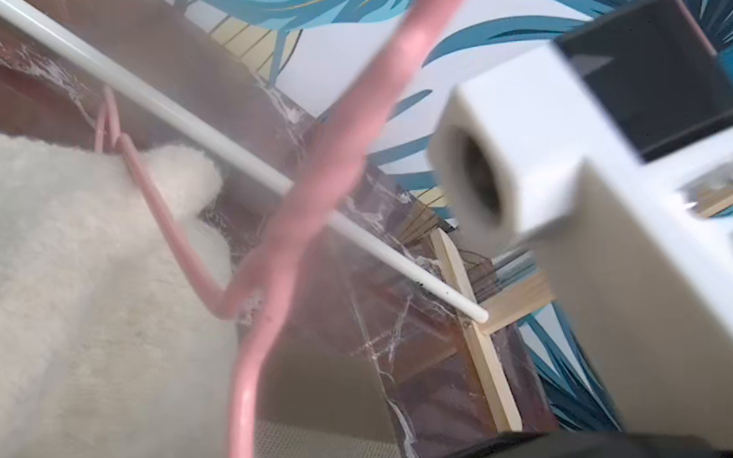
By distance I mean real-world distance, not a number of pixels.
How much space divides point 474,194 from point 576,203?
0.074 ft

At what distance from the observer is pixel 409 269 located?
50.1 centimetres

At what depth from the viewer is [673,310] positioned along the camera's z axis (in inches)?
4.54

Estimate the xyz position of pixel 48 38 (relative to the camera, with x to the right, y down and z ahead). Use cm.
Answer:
(-17.0, -9.7, 28.6)

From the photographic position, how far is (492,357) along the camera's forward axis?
570 mm

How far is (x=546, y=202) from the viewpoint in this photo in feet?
0.404

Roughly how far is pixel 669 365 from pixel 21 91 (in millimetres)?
296

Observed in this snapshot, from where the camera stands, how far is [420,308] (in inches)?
20.89

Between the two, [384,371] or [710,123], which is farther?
[384,371]

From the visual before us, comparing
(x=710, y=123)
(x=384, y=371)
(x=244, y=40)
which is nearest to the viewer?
(x=710, y=123)

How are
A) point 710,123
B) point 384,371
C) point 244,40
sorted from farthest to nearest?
point 244,40 > point 384,371 > point 710,123

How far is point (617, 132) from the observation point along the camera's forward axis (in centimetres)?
12.4

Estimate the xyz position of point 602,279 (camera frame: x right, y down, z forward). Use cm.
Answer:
(4.5, 1.1, 12.8)

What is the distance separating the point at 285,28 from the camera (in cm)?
52.8

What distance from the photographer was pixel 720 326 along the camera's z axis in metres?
0.108

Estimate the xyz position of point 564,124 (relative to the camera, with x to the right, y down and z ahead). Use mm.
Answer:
(35, -17, 123)

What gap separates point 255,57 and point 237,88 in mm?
66

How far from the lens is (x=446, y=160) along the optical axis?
0.143 meters

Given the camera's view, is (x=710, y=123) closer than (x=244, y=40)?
Yes

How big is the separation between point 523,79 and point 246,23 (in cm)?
43.4

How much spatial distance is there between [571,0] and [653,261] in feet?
1.770
